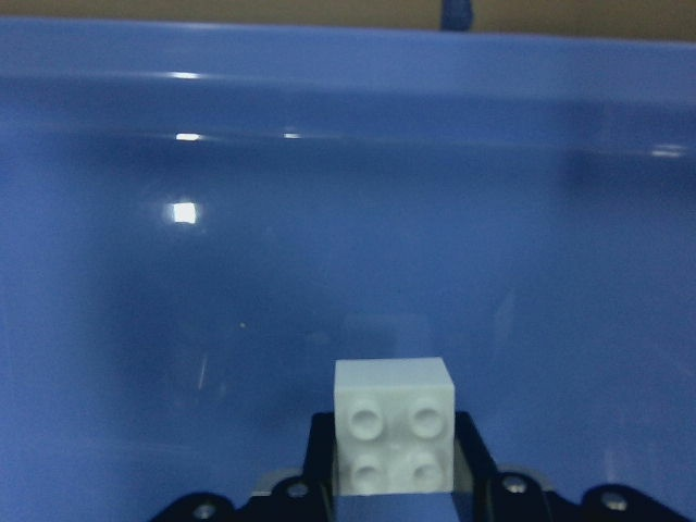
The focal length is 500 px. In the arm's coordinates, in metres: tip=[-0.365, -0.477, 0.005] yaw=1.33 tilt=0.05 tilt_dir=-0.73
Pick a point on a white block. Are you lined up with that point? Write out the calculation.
White block: at (393, 402)
Where the gripper would land: (390, 443)
Error right in the picture ~ 0.001 m
Error up in the picture ~ 0.021 m
Picture right, in the arm's axes = (cos(yaw), sin(yaw)) = (cos(1.33), sin(1.33)) = (0.238, 0.971)
Picture up, in the arm's axes = (-sin(yaw), cos(yaw)) = (-0.971, 0.238)
Move = error right * picture right + error up * picture up = 0.001 * (0.238, 0.971) + 0.021 * (-0.971, 0.238) = (-0.020, 0.006) m
New position = tip + move = (-0.365, -0.477) + (-0.020, 0.006) = (-0.385, -0.471) m
Distance to move = sqrt((-0.020)**2 + 0.006**2) = 0.021 m
Lined up (within 0.02 m)? 0.021 >= 0.02, so no
